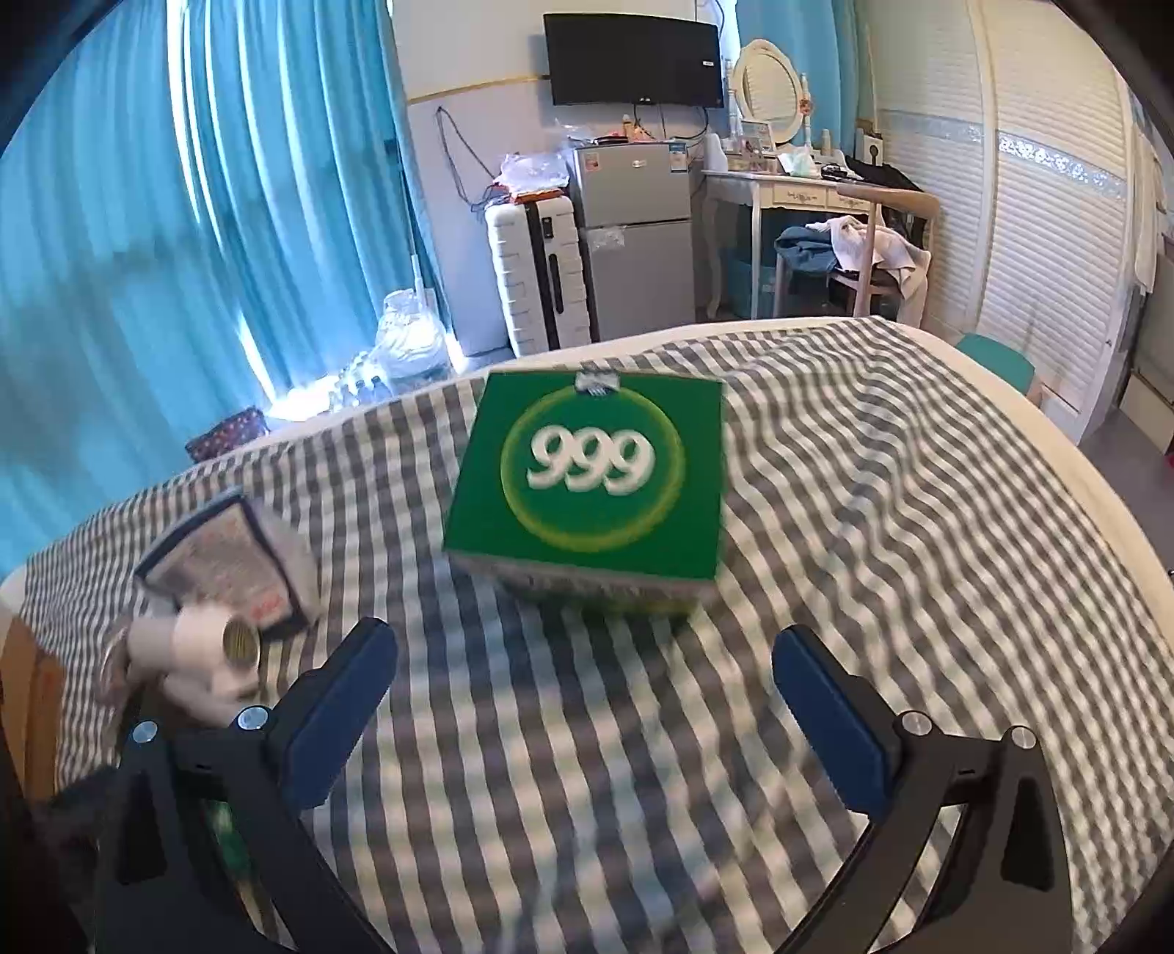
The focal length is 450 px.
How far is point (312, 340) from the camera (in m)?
1.738
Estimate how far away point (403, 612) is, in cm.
21.3
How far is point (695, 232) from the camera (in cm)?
168.9
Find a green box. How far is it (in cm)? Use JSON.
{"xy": [593, 478], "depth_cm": 14.8}
